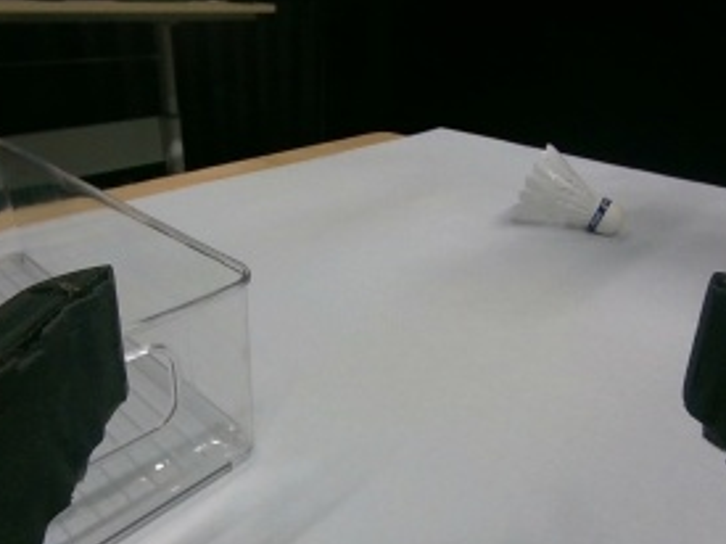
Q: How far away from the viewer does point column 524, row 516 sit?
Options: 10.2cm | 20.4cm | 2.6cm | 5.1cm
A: 20.4cm
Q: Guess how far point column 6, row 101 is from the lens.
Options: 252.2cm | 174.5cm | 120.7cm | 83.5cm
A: 174.5cm
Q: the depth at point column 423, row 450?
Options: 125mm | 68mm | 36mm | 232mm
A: 232mm
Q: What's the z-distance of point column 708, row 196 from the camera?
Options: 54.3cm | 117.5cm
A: 54.3cm
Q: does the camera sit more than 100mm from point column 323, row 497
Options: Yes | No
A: Yes
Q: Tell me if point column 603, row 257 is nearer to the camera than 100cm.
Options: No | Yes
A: Yes
